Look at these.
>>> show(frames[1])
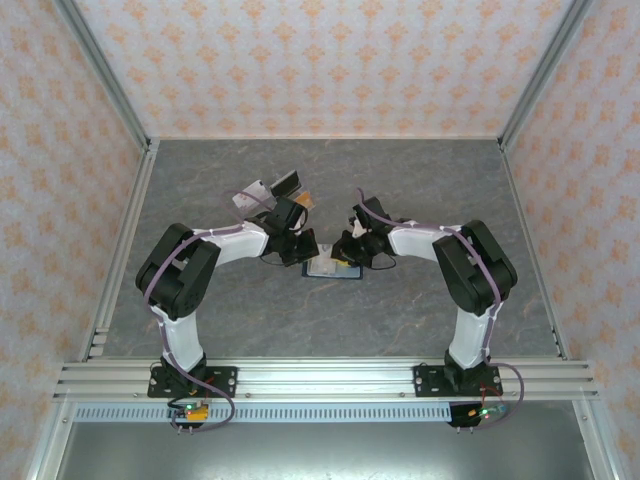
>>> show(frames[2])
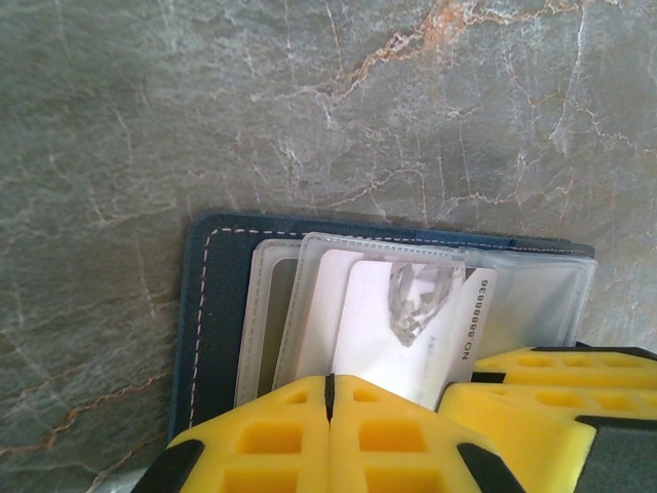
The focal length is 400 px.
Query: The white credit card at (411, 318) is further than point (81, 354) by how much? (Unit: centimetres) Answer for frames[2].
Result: 3.5
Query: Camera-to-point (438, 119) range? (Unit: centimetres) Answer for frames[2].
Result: 10.3
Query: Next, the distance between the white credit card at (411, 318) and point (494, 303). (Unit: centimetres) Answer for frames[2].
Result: 4.1
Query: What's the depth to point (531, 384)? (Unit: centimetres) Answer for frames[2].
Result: 11.1
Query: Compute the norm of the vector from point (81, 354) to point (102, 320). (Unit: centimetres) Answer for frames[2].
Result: 0.7
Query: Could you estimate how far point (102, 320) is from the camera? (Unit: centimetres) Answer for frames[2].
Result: 7.2
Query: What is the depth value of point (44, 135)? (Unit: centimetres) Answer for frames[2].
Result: 6.1
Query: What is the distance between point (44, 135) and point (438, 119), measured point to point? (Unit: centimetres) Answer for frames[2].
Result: 8.5
